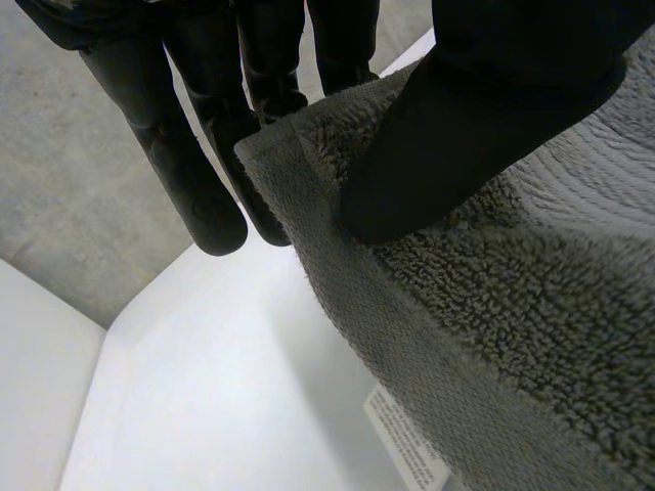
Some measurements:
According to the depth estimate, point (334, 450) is 16.8 centimetres from the camera.
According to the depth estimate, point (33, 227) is 48.7 centimetres from the camera.
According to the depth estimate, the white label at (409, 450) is 14.6 centimetres from the camera.
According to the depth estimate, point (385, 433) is 15.8 centimetres from the camera.
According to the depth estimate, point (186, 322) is 36.7 centimetres from the camera.
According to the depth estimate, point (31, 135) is 45.6 centimetres from the camera.
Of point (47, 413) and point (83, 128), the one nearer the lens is point (47, 413).
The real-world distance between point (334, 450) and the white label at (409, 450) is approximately 3.6 centimetres.
